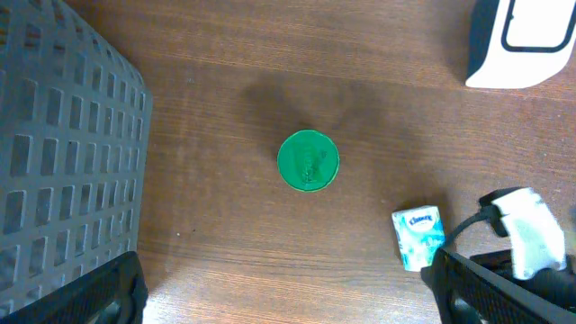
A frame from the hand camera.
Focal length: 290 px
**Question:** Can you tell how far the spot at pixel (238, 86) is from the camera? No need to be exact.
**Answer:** Roughly 40 cm.

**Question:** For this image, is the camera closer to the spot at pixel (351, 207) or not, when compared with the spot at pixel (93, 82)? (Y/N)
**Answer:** N.

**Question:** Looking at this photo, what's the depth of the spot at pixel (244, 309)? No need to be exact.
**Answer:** Roughly 39 cm.

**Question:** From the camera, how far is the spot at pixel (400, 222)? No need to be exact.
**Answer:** Roughly 36 cm.

